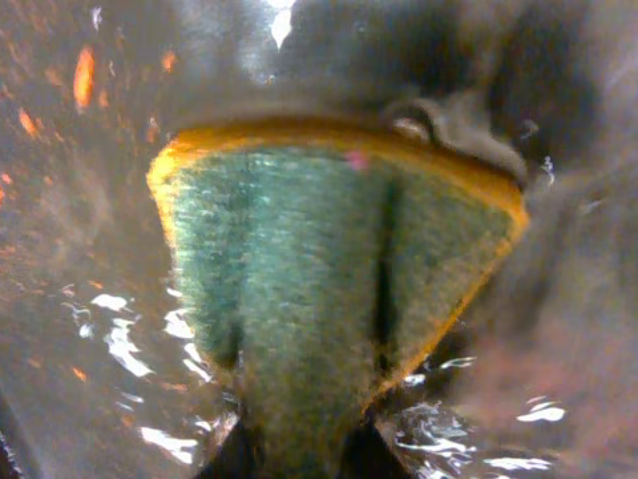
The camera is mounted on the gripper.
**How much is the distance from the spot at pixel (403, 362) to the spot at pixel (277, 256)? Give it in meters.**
Approx. 0.031 m.

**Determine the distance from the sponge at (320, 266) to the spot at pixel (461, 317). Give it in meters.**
Approx. 0.035 m.

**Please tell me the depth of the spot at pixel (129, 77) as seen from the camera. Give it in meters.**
Approx. 0.079 m.

